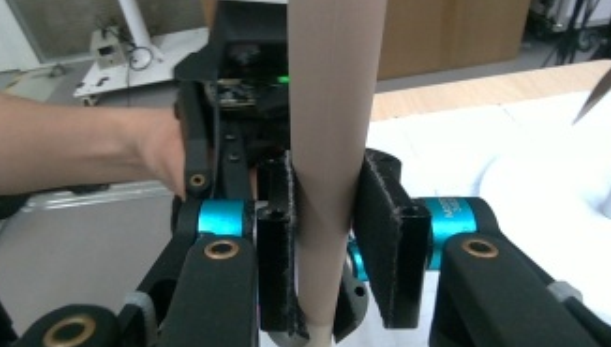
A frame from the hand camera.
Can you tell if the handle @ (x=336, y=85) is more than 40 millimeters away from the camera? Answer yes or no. Yes.
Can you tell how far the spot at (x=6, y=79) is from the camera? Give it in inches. 103.0 inches.
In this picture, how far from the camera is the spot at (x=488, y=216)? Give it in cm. 8.3 centimeters.
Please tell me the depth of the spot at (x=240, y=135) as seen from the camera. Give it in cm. 17.8 centimeters.
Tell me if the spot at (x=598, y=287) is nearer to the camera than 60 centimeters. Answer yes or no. Yes.
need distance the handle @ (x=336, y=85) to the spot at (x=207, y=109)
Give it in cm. 11.4 centimeters.
